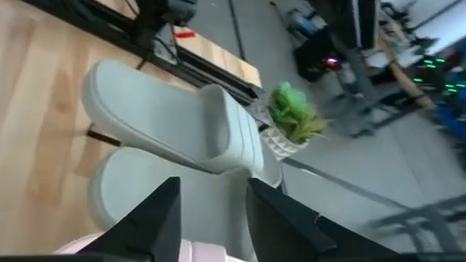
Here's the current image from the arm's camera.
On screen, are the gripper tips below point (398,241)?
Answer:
no
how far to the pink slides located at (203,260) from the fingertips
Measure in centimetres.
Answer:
12.3 centimetres
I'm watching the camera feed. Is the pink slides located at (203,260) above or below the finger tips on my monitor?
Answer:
below
